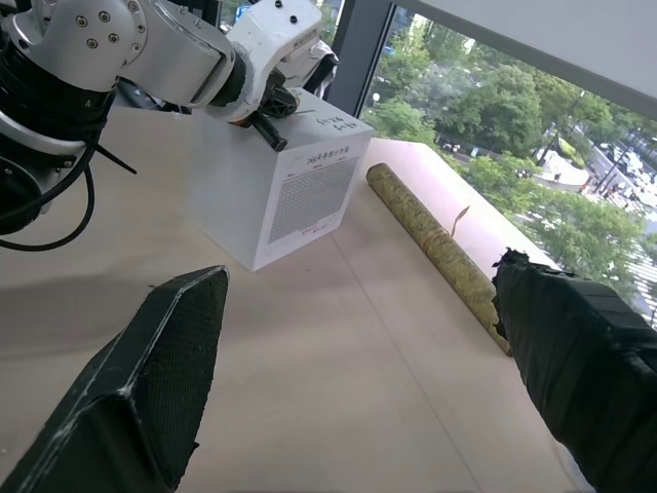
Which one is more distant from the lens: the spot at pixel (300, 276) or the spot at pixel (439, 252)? the spot at pixel (439, 252)
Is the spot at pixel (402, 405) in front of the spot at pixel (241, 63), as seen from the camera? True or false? false
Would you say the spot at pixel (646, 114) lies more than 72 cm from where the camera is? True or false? false
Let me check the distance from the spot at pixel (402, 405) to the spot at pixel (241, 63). 30.5 cm
